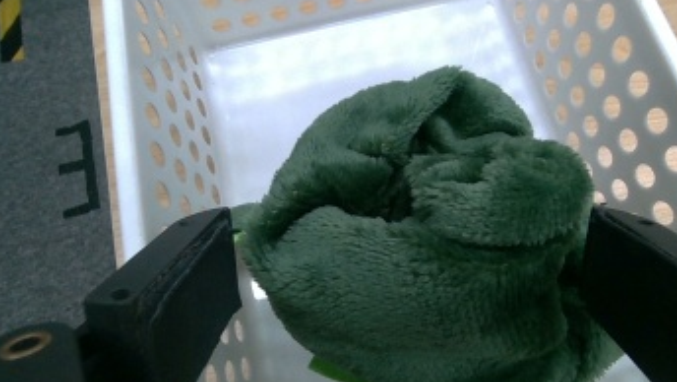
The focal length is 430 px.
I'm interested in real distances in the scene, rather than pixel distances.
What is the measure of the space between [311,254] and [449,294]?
0.031 meters

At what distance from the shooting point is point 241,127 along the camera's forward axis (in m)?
0.209

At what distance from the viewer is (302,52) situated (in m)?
0.218

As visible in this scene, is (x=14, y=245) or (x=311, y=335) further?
(x=14, y=245)

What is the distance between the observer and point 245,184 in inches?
7.85

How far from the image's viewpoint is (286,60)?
217 mm

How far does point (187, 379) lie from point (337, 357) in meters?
0.037

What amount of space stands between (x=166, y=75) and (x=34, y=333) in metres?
0.121

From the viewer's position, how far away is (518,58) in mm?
208

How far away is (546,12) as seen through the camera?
0.183m

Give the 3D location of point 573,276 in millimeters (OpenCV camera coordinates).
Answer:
(52, 19, 91)

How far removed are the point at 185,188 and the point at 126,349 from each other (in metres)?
0.096

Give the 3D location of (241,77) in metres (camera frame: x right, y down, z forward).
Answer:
(-0.048, -0.056, 0.216)

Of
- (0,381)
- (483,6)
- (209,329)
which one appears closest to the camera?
(0,381)

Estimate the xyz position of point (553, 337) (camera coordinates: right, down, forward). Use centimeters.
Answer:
(4.8, 3.3, 9.1)

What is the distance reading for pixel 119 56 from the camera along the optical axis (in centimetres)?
13.5

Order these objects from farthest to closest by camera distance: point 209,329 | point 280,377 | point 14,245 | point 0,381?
1. point 14,245
2. point 280,377
3. point 209,329
4. point 0,381

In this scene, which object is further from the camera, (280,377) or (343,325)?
(280,377)

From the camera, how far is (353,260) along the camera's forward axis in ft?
0.303

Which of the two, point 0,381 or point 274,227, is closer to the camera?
point 0,381

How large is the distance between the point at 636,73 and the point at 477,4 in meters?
0.103

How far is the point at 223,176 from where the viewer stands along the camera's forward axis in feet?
0.651
